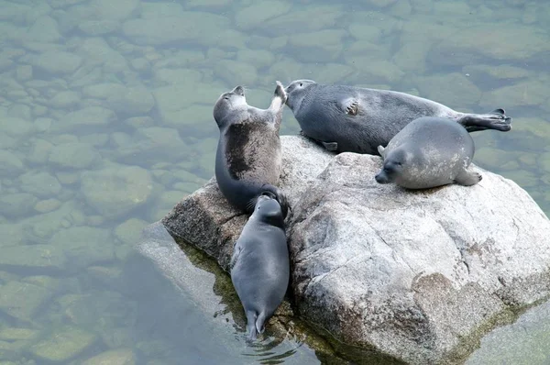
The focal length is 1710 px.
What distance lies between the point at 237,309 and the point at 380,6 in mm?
13218

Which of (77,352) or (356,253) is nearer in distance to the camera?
(356,253)

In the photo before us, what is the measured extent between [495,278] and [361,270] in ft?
3.60

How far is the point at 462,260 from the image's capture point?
11.6 meters

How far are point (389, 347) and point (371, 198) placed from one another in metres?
1.69

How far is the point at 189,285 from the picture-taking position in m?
13.1

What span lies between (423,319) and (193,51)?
41.3 ft

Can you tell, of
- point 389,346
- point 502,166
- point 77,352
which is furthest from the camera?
point 502,166

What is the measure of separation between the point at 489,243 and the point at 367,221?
2.94 feet

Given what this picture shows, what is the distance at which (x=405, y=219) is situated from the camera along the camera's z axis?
1170 centimetres

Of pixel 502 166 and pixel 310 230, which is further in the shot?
pixel 502 166

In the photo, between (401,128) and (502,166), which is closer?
(401,128)

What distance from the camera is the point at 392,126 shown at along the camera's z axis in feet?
47.8

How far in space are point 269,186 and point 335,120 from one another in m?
2.18

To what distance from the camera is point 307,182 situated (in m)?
13.9

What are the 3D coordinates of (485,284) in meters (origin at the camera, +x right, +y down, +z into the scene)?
(1.42, 0.69, 11.55)

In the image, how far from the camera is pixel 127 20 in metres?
24.2

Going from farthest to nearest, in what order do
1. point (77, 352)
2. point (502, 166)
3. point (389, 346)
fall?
1. point (502, 166)
2. point (77, 352)
3. point (389, 346)

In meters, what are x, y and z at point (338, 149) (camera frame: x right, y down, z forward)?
(0.56, -0.29, 15.10)

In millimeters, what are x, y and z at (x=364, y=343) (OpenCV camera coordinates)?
(569, 1024, 10883)

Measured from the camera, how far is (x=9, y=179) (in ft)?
60.9

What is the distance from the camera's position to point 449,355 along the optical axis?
35.5ft

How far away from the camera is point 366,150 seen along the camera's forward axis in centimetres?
1476
